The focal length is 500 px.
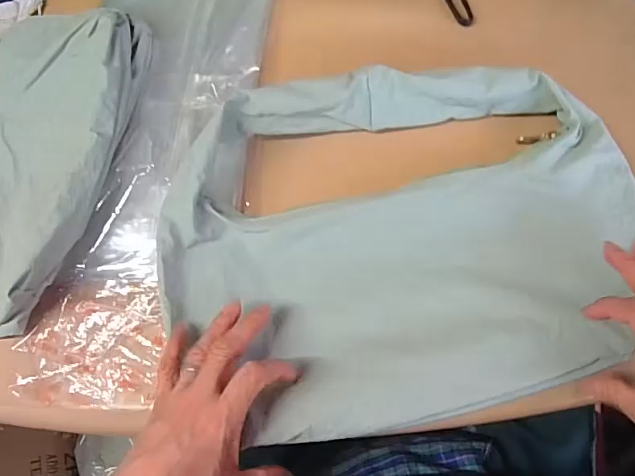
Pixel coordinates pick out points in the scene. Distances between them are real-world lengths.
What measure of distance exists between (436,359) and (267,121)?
0.233m

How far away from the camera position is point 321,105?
0.396m

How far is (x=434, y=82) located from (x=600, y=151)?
5.93 inches

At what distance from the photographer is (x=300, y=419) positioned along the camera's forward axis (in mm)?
328

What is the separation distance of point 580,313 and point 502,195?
11.0 cm

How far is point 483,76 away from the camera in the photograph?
38.1 cm

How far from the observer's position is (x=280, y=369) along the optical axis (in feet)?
1.059

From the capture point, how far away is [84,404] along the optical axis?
1.256 feet

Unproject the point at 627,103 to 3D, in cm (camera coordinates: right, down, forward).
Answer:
(28.6, -13.9, 39.4)

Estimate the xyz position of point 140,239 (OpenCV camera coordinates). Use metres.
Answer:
(-0.159, -0.002, 0.423)

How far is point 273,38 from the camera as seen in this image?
0.471 m

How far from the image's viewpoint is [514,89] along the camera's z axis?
0.380 metres

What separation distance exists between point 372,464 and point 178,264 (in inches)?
8.88

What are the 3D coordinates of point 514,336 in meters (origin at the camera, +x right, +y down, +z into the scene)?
(0.141, 0.070, 0.332)

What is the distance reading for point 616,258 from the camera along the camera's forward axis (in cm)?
31.0

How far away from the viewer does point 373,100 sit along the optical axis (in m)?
0.403
